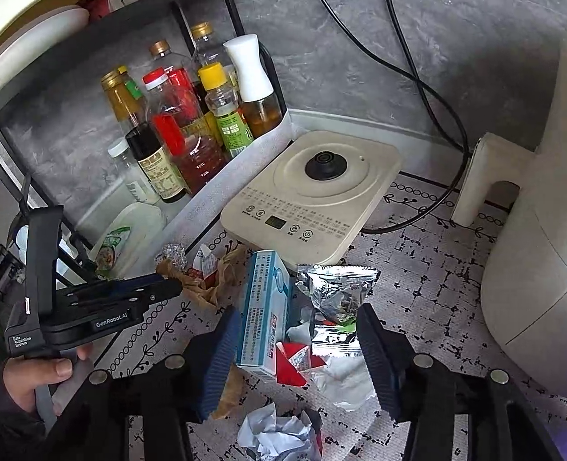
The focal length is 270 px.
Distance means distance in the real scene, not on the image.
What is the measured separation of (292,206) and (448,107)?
0.208 metres

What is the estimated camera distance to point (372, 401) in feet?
0.622

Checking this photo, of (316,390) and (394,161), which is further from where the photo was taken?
(394,161)

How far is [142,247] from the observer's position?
36.9cm

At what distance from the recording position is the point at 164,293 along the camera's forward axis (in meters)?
0.236

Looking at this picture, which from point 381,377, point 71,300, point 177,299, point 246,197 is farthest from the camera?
point 246,197

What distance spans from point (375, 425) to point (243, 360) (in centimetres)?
12.4

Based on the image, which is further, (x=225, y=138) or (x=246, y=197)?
(x=225, y=138)

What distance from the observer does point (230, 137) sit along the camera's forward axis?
0.395m

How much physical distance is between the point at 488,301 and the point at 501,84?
0.232 metres

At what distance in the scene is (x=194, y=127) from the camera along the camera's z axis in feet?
1.151

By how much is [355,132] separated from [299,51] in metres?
0.152

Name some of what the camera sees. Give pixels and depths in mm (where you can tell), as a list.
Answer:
- brown paper [208,285]: 291 mm
- silver foil packet [333,303]: 227 mm
- black rack [75,45]
- box [264,312]: 206 mm
- red-white wrapper [297,361]: 208 mm

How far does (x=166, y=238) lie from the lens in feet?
1.139

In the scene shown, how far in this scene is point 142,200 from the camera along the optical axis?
0.447m

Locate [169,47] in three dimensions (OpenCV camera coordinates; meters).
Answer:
(-0.200, -0.313, 0.362)

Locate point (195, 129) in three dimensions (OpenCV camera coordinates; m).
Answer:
(-0.125, -0.141, 0.352)

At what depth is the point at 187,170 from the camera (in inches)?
14.98
